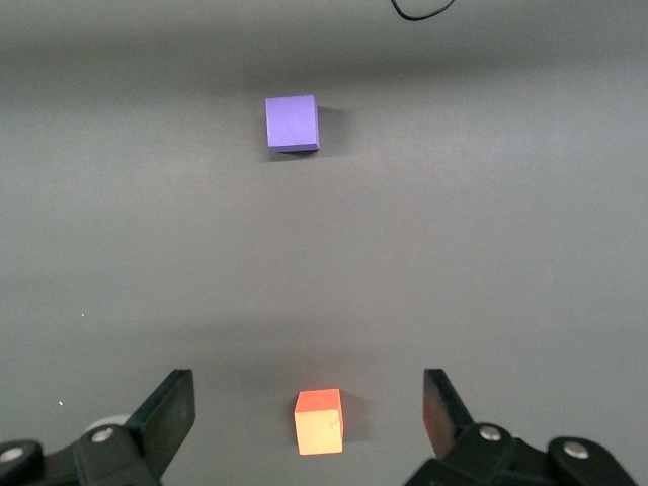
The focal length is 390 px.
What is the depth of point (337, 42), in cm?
53.0
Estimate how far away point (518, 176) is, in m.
0.54
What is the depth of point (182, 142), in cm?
55.7
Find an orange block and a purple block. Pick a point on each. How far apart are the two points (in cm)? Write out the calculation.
Orange block: at (318, 409), depth ≈ 53.5 cm
Purple block: at (291, 115), depth ≈ 49.0 cm
Difference in the image plane ≈ 38.9 cm
Depth difference = 53.5 - 49.0 = 4.5 cm
Distance = √(difference in the image plane² + depth difference²) = √(38.9² + 4.5²) = 39.2 cm
